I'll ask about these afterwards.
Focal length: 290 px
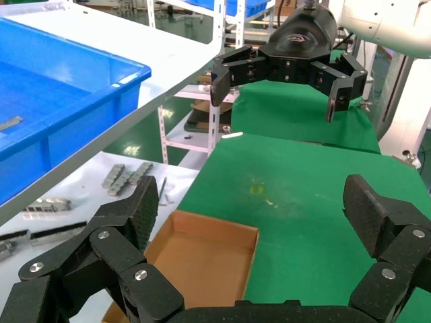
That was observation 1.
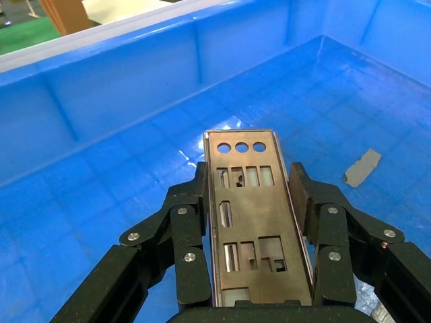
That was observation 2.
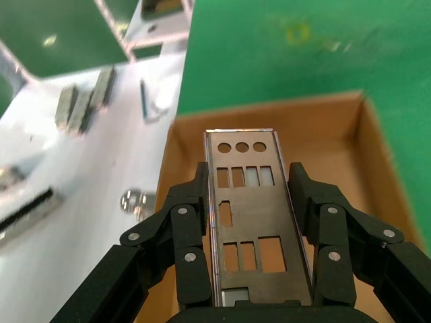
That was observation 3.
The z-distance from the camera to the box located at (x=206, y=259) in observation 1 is 55.5 cm.
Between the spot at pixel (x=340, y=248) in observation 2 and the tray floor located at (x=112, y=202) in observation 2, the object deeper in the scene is the tray floor located at (x=112, y=202) in observation 2.
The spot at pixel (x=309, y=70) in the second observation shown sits 31.4 cm from the camera.
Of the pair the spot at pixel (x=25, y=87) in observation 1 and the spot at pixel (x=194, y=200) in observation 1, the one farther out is the spot at pixel (x=194, y=200) in observation 1.
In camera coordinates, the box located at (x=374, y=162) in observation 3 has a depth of 23.7 cm.
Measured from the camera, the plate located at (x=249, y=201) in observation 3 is 15.4 cm away.
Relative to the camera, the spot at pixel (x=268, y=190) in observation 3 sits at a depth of 15.8 cm.
